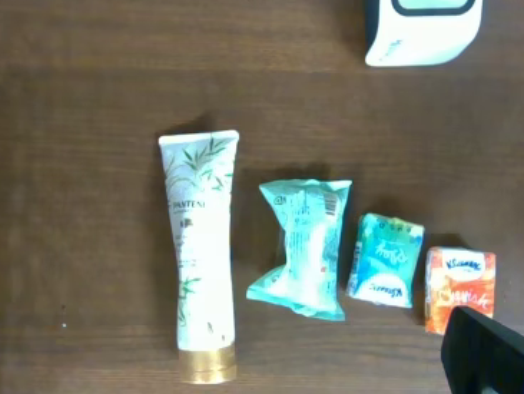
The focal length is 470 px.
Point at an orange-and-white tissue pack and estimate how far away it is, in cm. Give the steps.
Position in the image: (460, 268)
Edge pixels: (425, 290), (494, 290)
Size in the image = 494 - 425 = 69 px
Physical size: about 5.8 cm
Depth = focal length * physical size / size in the image = 470 * 5.8 / 69 = 39.5 cm
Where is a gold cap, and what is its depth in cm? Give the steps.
Position in the image: (205, 366)
Edge pixels: (179, 369), (236, 362)
Size in the image = sqrt((236 - 179)^2 + (369 - 362)^2) = 57 px
Physical size: about 4.7 cm
Depth = focal length * physical size / size in the image = 470 * 4.7 / 57 = 38.8 cm
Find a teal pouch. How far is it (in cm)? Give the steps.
Position in the image: (297, 285)
Edge pixels: (295, 311), (302, 181)
Size in the image = sqrt((302 - 295)^2 + (311 - 181)^2) = 130 px
Physical size: about 11.1 cm
Depth = focal length * physical size / size in the image = 470 * 11.1 / 130 = 40.1 cm
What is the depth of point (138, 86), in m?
0.451
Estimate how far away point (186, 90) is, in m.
0.452
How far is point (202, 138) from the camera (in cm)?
42.2
